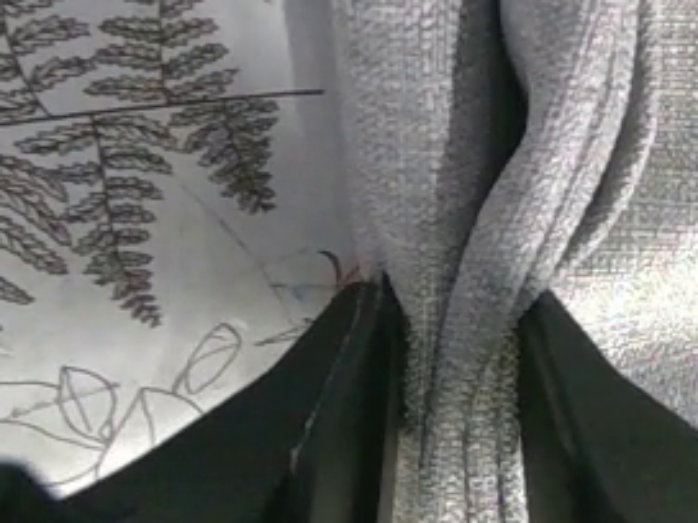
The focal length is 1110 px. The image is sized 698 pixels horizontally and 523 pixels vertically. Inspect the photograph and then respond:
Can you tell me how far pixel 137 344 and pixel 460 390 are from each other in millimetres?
40

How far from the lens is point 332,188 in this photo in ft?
0.47

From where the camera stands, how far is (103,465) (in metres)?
0.14

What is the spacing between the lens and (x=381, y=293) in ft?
0.45

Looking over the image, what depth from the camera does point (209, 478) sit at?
0.08 meters

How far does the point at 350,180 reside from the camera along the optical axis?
140mm

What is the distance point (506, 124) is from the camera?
0.436 feet

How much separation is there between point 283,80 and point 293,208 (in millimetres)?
17

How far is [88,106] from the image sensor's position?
12.2cm

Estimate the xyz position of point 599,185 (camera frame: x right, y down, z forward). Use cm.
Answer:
(3.3, -1.0, 14.3)

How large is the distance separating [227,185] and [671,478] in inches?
2.79

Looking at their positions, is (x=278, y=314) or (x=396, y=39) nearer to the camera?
(x=396, y=39)

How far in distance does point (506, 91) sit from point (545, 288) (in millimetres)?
26

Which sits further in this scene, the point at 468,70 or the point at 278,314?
the point at 278,314

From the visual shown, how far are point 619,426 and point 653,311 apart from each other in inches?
3.01

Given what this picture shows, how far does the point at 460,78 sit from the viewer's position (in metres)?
0.13

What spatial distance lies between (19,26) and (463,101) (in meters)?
0.05

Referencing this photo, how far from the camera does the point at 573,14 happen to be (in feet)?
0.40

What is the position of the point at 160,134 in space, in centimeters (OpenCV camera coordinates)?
(-2.1, -1.5, 12.7)

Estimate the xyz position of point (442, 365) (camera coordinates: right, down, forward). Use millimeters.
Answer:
(12, 13, 141)
